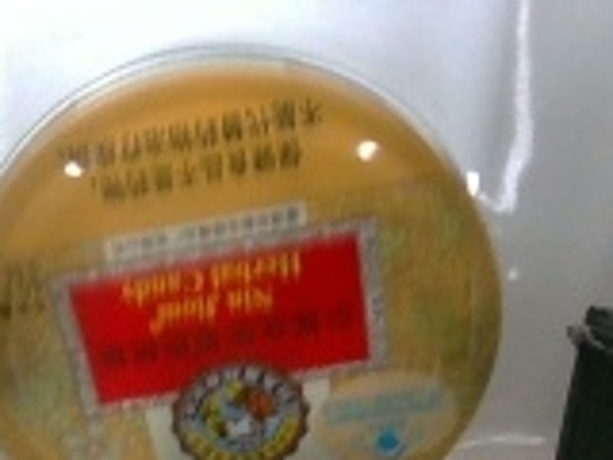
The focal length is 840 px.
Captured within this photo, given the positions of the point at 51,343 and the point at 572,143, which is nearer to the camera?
the point at 51,343

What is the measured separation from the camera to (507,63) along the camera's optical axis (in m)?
0.128

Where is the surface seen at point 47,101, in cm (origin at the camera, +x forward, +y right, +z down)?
(12.0, -3.8, -1.9)

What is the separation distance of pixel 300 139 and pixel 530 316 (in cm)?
6.0

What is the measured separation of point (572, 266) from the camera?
0.142 metres

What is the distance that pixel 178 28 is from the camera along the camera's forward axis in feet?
0.391

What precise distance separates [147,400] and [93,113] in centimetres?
3.9

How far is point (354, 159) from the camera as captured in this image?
0.107 metres

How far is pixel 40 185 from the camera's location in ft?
0.336

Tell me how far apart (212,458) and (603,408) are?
0.168 feet

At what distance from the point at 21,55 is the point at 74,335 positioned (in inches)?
1.63

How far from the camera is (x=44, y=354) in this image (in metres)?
0.108

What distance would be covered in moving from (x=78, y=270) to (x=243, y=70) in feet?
0.106

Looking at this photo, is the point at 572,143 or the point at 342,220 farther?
the point at 572,143

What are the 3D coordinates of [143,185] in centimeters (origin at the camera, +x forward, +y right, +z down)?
(10.3, -2.0, -0.6)

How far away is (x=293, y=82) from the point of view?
0.104m

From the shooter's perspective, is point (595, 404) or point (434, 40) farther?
point (434, 40)

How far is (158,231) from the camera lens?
105mm

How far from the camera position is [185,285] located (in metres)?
0.107

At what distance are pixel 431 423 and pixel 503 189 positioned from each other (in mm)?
38

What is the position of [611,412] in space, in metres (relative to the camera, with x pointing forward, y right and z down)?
(0.095, 0.032, 0.020)
